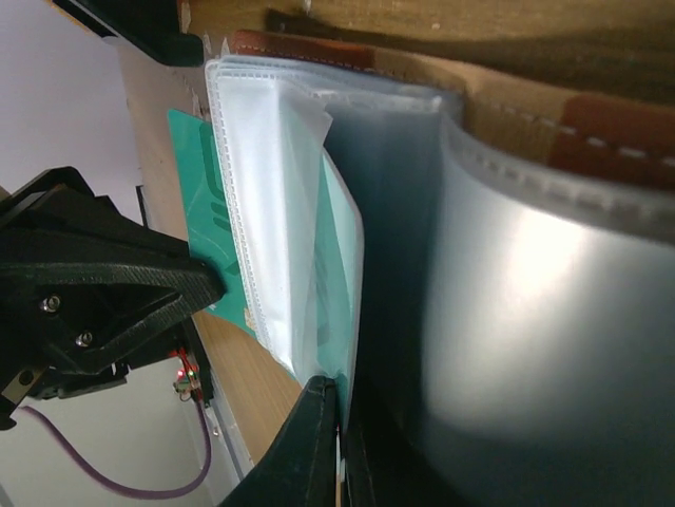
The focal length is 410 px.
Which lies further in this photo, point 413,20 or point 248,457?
point 248,457

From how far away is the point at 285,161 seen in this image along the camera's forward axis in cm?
9.4

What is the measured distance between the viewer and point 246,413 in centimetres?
27.0

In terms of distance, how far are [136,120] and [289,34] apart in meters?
0.454

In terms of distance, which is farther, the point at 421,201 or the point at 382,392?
the point at 382,392

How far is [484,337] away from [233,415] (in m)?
0.297

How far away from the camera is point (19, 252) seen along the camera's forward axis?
0.141 metres

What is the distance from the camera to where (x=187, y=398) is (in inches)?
17.31

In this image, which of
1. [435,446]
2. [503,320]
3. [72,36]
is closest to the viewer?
[503,320]

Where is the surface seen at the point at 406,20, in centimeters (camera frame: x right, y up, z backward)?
(1.1, 3.8, -6.6)

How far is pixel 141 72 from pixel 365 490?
1.289ft

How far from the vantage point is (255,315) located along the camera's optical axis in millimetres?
139

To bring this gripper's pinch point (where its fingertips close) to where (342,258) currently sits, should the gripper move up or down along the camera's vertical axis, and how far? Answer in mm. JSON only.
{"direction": "up", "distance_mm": 32}

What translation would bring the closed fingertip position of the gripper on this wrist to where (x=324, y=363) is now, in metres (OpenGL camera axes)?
(-0.004, 0.005, -0.010)

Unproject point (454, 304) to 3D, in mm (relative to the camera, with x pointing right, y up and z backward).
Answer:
(19, -8, -69)

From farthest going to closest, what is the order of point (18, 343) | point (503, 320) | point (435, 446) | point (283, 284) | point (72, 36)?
point (72, 36) > point (18, 343) > point (283, 284) > point (435, 446) > point (503, 320)

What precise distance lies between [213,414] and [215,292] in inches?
12.23

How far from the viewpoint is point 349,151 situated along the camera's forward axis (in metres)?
0.083

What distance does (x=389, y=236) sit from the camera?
82mm

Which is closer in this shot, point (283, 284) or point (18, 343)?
point (283, 284)

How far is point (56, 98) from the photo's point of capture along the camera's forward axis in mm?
549

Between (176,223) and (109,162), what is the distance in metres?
0.344

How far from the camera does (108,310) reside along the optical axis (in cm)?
17.2

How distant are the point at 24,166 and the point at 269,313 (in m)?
0.628

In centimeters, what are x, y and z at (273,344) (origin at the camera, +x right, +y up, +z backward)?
(-2.2, -3.0, -13.6)

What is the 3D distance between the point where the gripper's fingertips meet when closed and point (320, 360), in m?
0.015

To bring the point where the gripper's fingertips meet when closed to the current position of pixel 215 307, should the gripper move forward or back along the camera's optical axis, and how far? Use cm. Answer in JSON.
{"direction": "forward", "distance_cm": 6.7}
